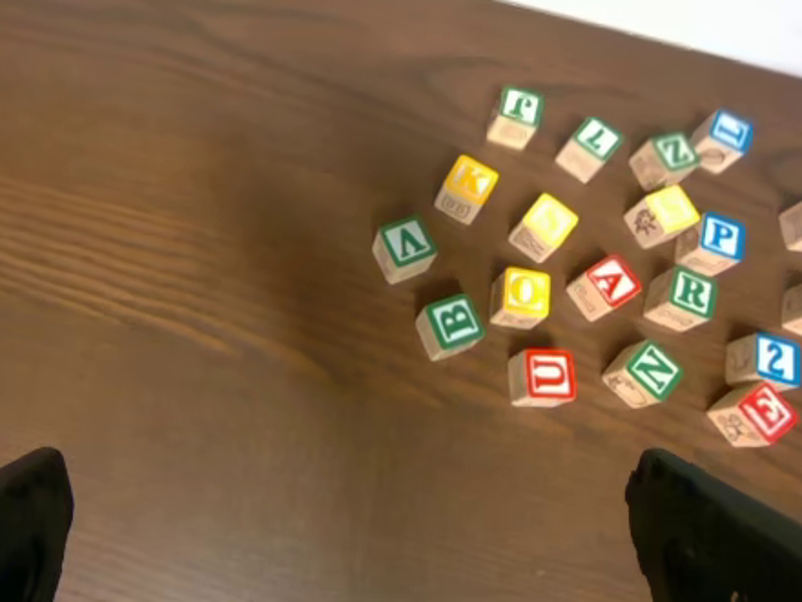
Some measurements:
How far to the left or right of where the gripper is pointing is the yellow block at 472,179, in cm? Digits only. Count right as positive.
8.7
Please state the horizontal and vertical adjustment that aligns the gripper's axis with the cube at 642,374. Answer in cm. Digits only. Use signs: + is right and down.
(18.4, 14.5)
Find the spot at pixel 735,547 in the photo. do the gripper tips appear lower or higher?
higher
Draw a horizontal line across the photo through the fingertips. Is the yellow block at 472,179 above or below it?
above
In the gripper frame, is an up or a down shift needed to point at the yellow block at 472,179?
down
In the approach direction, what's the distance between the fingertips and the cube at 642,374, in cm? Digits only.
23.1
